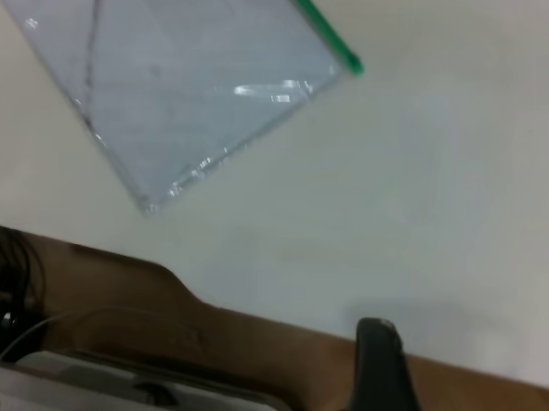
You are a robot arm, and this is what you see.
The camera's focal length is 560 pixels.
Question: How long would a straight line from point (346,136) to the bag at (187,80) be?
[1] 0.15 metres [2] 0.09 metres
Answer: [1]

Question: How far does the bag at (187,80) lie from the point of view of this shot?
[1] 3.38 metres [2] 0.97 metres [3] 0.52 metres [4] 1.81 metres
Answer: [3]

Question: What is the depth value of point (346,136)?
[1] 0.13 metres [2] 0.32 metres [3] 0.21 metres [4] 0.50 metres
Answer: [4]

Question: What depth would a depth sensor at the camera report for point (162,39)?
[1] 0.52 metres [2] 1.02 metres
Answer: [1]

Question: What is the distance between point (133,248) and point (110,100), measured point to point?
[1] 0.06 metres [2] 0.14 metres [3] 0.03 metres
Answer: [2]

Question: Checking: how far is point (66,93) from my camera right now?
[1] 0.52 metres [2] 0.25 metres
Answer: [1]

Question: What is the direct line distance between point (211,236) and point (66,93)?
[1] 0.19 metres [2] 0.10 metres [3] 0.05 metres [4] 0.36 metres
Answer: [1]

